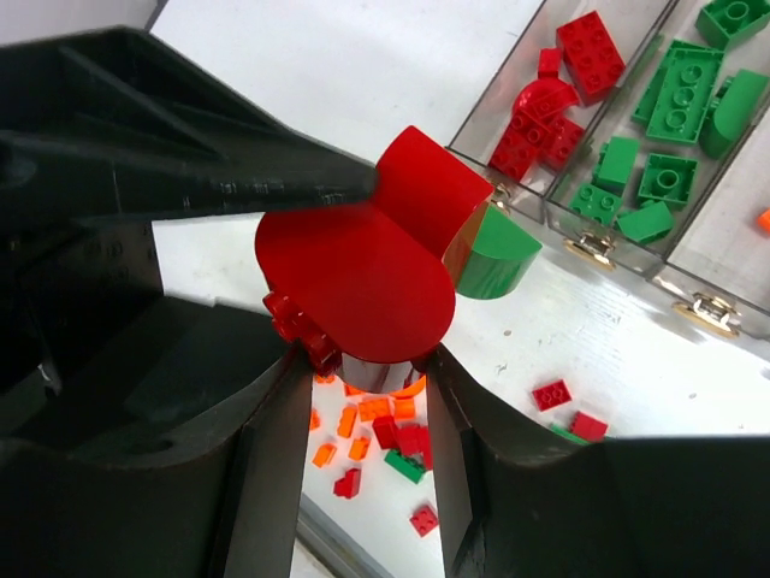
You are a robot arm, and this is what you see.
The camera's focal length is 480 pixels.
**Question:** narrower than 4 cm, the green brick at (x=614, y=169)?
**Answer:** yes

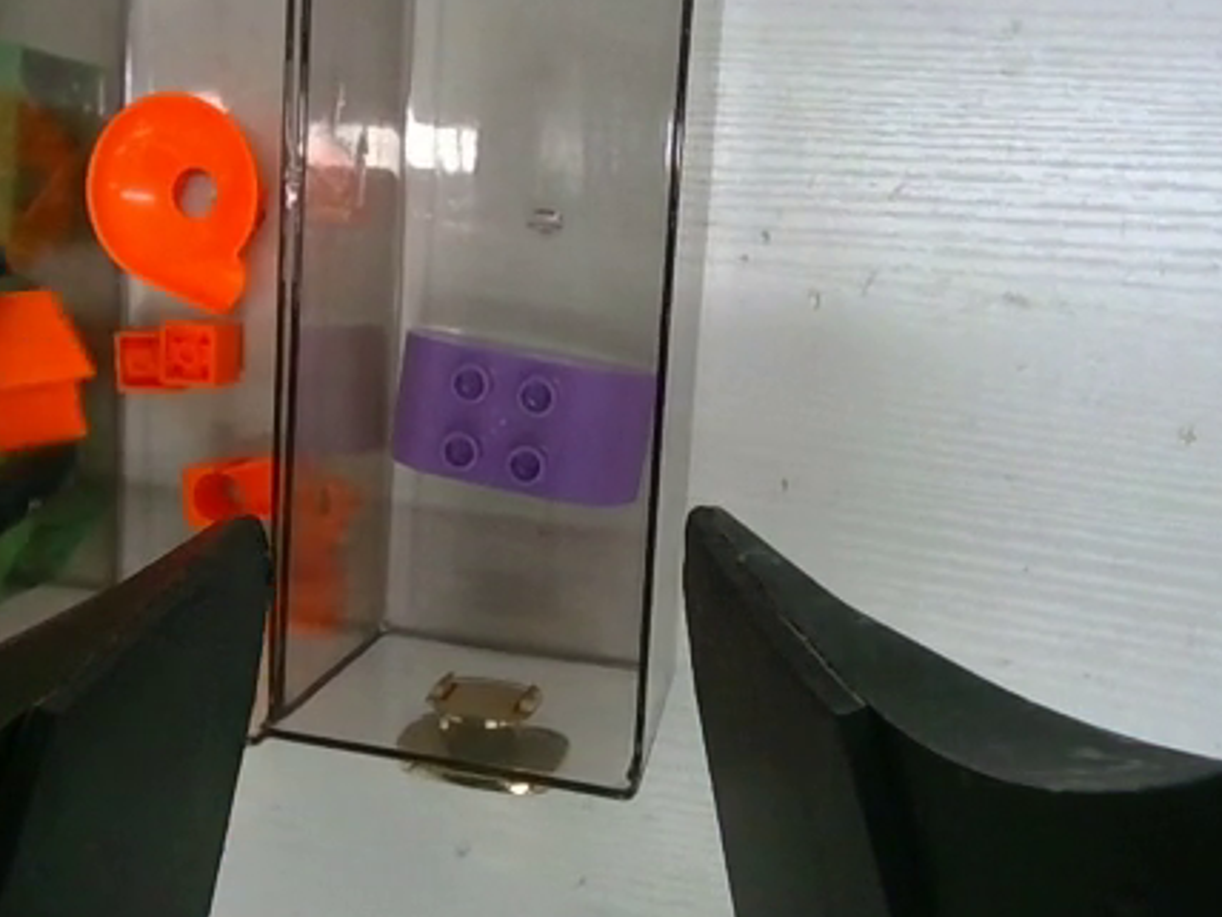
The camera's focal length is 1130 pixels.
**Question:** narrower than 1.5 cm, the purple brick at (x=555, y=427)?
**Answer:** no

